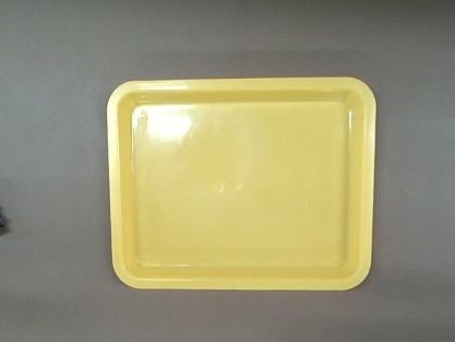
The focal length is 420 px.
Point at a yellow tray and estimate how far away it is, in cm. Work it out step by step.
Position in the image: (240, 176)
Endpoints: (110, 183), (372, 183)
Size in pixels = 372 − 110 = 262 px
Actual size ≈ 33.4 cm
Distance from the camera = focal length × actual size ÷ size in pixels = 420 × 33.4 ÷ 262 = 53.5 cm
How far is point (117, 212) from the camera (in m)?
0.552
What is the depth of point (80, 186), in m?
0.573
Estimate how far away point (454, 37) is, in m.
0.523
